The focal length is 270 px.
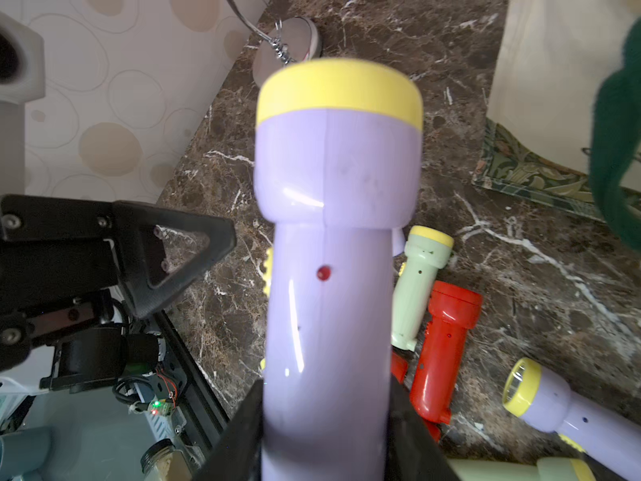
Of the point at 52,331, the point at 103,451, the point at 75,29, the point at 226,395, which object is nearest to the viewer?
the point at 52,331

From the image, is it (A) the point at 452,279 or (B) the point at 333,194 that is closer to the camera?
(B) the point at 333,194

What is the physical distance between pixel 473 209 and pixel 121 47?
0.648 metres

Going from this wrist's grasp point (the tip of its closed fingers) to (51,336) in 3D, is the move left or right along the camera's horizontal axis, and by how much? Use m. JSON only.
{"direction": "left", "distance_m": 0.134}

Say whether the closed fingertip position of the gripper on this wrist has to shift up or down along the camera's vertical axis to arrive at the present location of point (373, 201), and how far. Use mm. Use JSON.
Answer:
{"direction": "up", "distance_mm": 59}

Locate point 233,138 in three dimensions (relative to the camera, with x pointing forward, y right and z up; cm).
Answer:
(53.2, -17.1, 18.8)

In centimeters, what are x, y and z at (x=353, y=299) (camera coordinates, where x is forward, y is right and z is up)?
(6.5, 0.8, -1.3)

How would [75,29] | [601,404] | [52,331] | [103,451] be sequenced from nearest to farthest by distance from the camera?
[52,331] → [601,404] → [75,29] → [103,451]

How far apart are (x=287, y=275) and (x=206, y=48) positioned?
0.707m

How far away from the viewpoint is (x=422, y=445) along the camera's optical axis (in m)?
0.064

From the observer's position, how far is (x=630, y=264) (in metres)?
0.232

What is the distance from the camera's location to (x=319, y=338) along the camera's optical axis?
0.213 ft

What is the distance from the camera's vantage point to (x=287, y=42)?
489 mm

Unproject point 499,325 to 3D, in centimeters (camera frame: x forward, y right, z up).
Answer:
(26.6, 17.8, -7.8)

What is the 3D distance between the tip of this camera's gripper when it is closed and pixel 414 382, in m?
0.210

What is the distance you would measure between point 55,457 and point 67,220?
0.730 meters

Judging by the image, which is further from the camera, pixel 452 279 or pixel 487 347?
pixel 452 279

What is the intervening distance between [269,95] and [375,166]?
31 millimetres

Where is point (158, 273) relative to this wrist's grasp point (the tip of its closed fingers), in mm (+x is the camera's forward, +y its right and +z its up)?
(72, -102, 31)

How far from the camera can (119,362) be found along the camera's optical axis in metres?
0.415

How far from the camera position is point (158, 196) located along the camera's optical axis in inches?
26.29

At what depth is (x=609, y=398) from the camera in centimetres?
22.0

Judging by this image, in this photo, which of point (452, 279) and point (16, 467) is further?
point (16, 467)

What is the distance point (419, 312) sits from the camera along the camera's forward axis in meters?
0.274

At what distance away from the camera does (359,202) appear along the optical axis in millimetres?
62

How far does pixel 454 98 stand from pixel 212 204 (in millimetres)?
432

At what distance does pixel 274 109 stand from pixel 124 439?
64.1 cm
